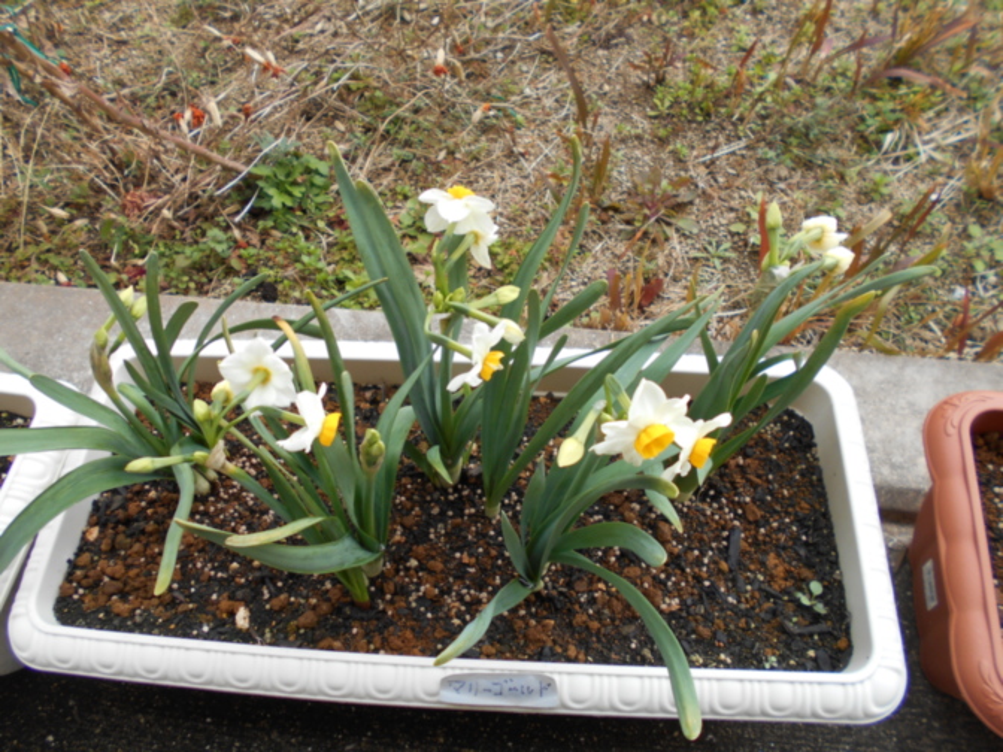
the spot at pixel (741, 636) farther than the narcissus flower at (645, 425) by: 23.1 cm
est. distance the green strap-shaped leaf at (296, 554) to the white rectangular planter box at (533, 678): 20.6 cm
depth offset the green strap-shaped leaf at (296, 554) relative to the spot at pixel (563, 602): -15.5 cm
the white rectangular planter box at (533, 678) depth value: 70.5 cm
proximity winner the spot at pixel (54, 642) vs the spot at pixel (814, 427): the spot at pixel (54, 642)
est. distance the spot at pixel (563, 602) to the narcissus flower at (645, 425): 28.5 cm
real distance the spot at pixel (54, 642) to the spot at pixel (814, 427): 65.8 cm
